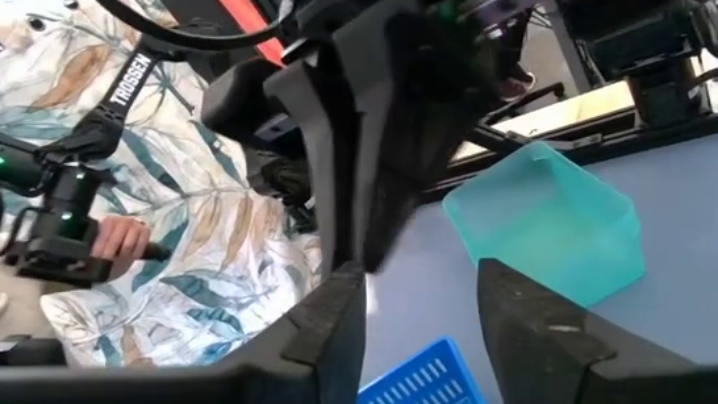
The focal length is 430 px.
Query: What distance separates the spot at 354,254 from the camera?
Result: around 13.3 centimetres
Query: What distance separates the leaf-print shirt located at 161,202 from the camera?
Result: around 187.4 centimetres
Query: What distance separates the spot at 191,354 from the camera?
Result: around 192.8 centimetres
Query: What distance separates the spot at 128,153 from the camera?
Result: around 183.1 centimetres
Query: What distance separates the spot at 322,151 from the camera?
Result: around 15.0 centimetres
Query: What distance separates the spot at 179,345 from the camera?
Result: around 189.9 centimetres
